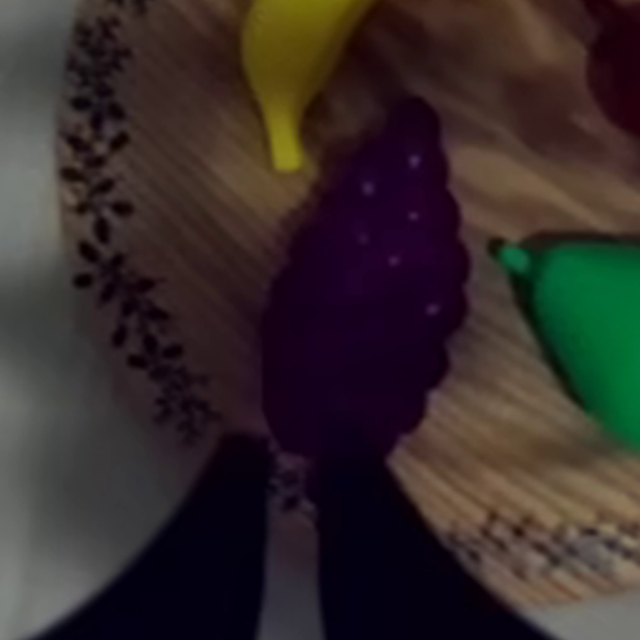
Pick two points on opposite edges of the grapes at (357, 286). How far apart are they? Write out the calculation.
Real span ≈ 5.2 cm
Edges: (287, 253), (454, 331)
Span in pixels = sqrt((454 - 287)^2 + (331 - 253)^2) = 184 px
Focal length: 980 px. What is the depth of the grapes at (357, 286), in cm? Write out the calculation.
Depth = focal length * real span / span in pixels = 980 * 5.2 / 184 = 27.7 cm
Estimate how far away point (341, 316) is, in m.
0.266
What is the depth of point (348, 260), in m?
0.269
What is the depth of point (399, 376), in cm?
27.0
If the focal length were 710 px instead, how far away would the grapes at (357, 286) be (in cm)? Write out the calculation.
Depth = focal length * real span / span in pixels = 710 * 5.2 / 184 = 20.1 cm
